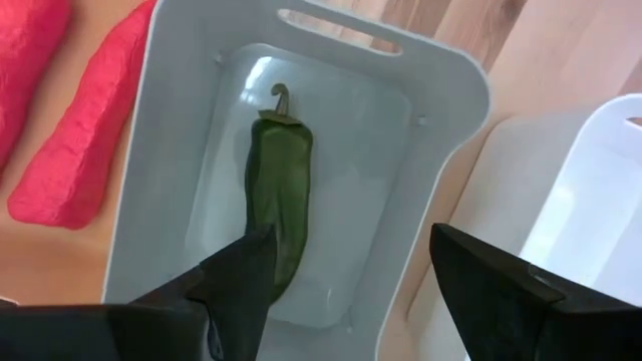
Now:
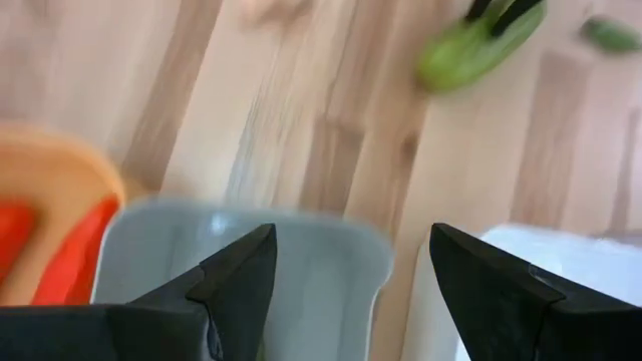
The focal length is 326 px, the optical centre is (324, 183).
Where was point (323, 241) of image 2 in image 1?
[387, 99]
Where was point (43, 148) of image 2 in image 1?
out of view
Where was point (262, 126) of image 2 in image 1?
out of view
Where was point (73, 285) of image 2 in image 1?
[115, 91]
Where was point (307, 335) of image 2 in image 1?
[351, 197]
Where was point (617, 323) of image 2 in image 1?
on the gripper
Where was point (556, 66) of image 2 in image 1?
out of view
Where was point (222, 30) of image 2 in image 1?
out of view
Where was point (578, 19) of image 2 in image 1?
out of view
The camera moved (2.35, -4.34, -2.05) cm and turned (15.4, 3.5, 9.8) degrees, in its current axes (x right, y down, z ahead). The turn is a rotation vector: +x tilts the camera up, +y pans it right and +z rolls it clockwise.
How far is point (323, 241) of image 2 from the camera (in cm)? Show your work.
Match in image 1: (387, 99)
Lens distortion: small
Without the rotation = (387, 99) rotated by (-15.4, -3.5, -9.8) degrees = (358, 181)
Disparity in y = 181 − 241 = -60 px
Pixels from centre = 181 − 183 = -2 px
Depth = (focal length × move down − pixels from centre × move ahead) / disparity = (326 × (-4.34) − (-2) × (-2.05)) / (-60) = (-1414.84 − 4.1) / (-60) = -1418.94 / (-60) = 23.6 cm
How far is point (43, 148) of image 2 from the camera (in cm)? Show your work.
Match in image 1: out of view, so can't triangulate
Depth ≈ 19.1 cm
